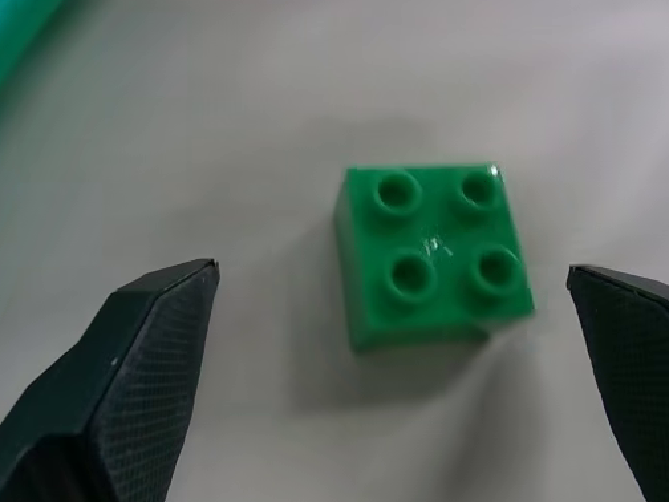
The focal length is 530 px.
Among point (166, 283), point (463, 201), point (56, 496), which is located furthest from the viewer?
point (463, 201)

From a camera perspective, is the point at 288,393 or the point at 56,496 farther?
the point at 288,393

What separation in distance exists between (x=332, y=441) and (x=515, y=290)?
0.04 m

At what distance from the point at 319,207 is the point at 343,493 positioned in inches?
2.27

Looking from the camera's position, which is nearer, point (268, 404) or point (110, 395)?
point (110, 395)

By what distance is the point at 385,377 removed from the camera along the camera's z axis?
10.5 centimetres

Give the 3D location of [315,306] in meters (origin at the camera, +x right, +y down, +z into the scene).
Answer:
(-0.004, 0.011, 0.108)

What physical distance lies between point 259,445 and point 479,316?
0.05 meters

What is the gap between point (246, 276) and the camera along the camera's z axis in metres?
0.11

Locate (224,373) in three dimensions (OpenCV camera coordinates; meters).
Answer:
(-0.021, 0.024, 0.101)

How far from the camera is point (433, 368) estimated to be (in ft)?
0.35

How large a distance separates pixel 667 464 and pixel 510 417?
0.04m

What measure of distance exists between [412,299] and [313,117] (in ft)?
0.17

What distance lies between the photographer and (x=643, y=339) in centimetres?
7.5

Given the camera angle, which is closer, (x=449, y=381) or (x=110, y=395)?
(x=110, y=395)

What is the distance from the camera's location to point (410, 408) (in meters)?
0.10

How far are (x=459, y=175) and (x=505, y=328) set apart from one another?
33 millimetres

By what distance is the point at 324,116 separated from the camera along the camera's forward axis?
124 mm

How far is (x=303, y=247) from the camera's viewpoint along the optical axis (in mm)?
112

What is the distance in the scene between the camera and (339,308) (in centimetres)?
10.9

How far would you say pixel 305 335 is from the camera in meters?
0.11

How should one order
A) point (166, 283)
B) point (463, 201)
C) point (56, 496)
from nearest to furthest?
point (56, 496) → point (166, 283) → point (463, 201)

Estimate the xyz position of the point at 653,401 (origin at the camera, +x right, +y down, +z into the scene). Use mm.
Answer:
(45, 21, 72)
